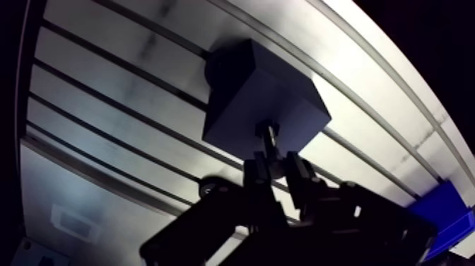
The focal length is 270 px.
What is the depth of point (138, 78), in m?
0.261
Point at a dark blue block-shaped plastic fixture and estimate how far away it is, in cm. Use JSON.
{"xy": [441, 207], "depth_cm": 33.1}
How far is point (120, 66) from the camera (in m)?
0.253
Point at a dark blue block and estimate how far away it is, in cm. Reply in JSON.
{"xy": [263, 90], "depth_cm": 18.8}
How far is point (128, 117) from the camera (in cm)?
29.0
